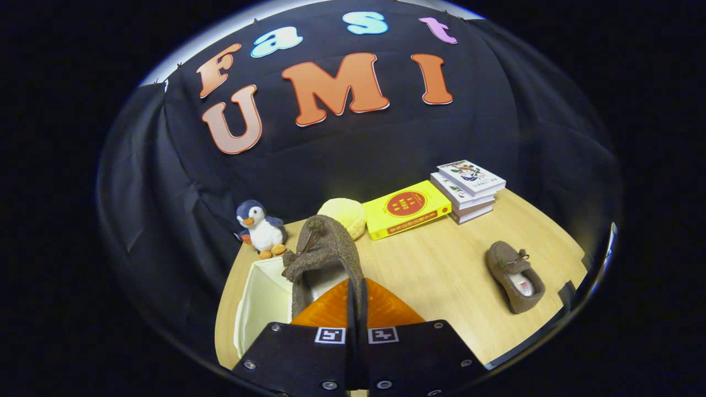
Need the camera-distance difference: the counter @ (436, 276) minus the surface at (312, 330). Answer in meters.

about 0.303m

Need the camera-distance difference: the plush penguin @ (260, 229) minus the storage box @ (261, 302). Answer in meters.

about 0.238m

Need the camera-distance difference: the surface at (337, 161) minus the yellow book @ (408, 209). Answer in meters.

about 0.158m

Need the camera-distance difference: the surface at (368, 216) minus the surface at (463, 282). Answer in meters.

about 0.249m

Need the camera-distance difference: the surface at (286, 178) minus the surface at (274, 239). Answer in meters.

about 0.185m

Where along the depth axis is the surface at (451, 127), counting from the camera? Answer in meters.

about 0.661m

